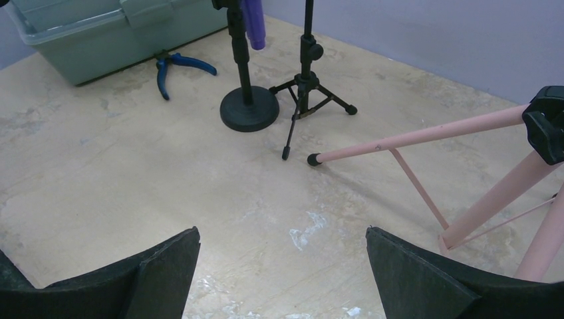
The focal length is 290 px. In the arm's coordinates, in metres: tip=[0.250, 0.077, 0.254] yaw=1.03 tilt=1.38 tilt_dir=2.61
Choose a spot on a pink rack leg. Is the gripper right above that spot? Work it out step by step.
Pink rack leg: at (543, 248)
Where the gripper would land: (291, 317)
Offset right in the image ≈ 0.169 m
Offset up in the image ≈ 0.006 m
Image right, in the arm's axes = (cos(yaw), sin(yaw)) = (cos(1.03), sin(1.03)) = (0.515, 0.857)
Image up, in the arm's axes = (-sin(yaw), cos(yaw)) = (-0.857, 0.515)
Move = offset right × image right + offset up × image up = 0.169 × (0.515, 0.857) + 0.006 × (-0.857, 0.515) = (0.082, 0.148) m
New position = tip + move = (0.250, 0.077) + (0.082, 0.148) = (0.332, 0.225) m
Distance to move = √(0.082² + 0.148²) = 0.169 m
Lined up (within 0.02 m)? 0.169 ≥ 0.02, so no
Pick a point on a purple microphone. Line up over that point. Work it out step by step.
Purple microphone: at (253, 23)
Where the gripper would land: (291, 317)
Offset right in the image ≈ -0.040 m
Offset up in the image ≈ 0.320 m
Image right, in the arm's axes = (cos(yaw), sin(yaw)) = (cos(1.03), sin(1.03)) = (0.515, 0.857)
Image up, in the arm's axes = (-sin(yaw), cos(yaw)) = (-0.857, 0.515)
Move = offset right × image right + offset up × image up = -0.040 × (0.515, 0.857) + 0.320 × (-0.857, 0.515) = (-0.295, 0.131) m
New position = tip + move = (0.250, 0.077) + (-0.295, 0.131) = (-0.045, 0.208) m
Distance to move = √((-0.295)² + 0.131²) = 0.323 m
Already lined up (within 0.02 m)? 0.323 ≥ 0.02, so no
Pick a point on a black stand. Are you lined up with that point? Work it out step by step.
Black stand: at (249, 109)
Where the gripper would land: (291, 317)
Offset right in the image ≈ -0.067 m
Offset up in the image ≈ 0.331 m
Image right, in the arm's axes = (cos(yaw), sin(yaw)) = (cos(1.03), sin(1.03)) = (0.515, 0.857)
Image up, in the arm's axes = (-sin(yaw), cos(yaw)) = (-0.857, 0.515)
Move = offset right × image right + offset up × image up = -0.067 × (0.515, 0.857) + 0.331 × (-0.857, 0.515) = (-0.318, 0.113) m
New position = tip + move = (0.250, 0.077) + (-0.318, 0.113) = (-0.068, 0.190) m
Distance to move = √((-0.318)² + 0.113²) = 0.337 m
Lined up (within 0.02 m)? 0.337 ≥ 0.02, so no
